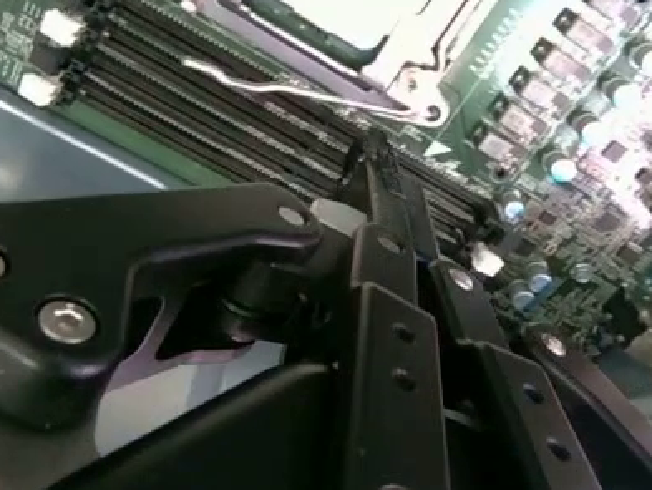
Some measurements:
The actual distance between the point at column 228, row 208 and the point at column 604, row 170 is close to 15.6 centimetres.
By my estimate, the point at column 289, row 128 is 21.1 centimetres from the camera.
In this image, the depth of the point at column 228, row 208 is roughly 10.8 centimetres.
By my estimate, the point at column 604, row 170 is 21.8 centimetres from the camera.
The camera is separated from the point at column 554, row 190 by 22.3 centimetres.
